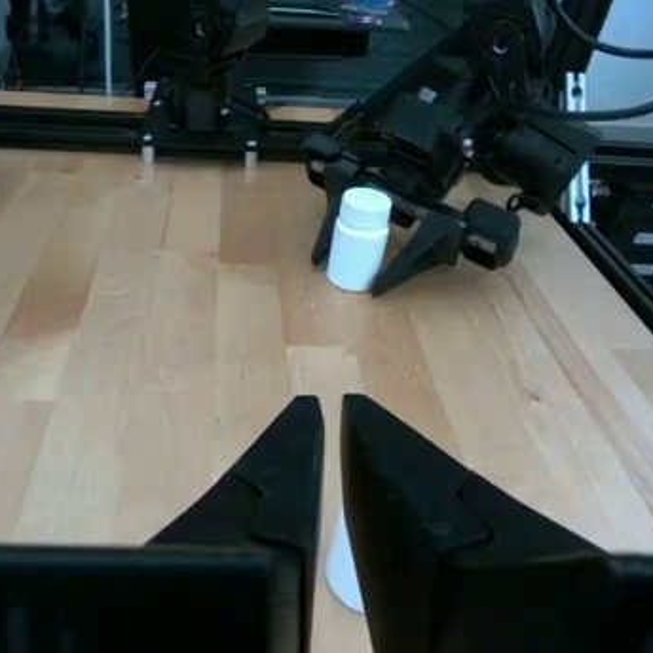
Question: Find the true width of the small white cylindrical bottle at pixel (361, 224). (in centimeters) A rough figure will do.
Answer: 4

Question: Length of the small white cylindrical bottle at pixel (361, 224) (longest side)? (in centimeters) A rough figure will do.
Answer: 7

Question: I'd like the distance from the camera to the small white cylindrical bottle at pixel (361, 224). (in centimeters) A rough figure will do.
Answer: 43

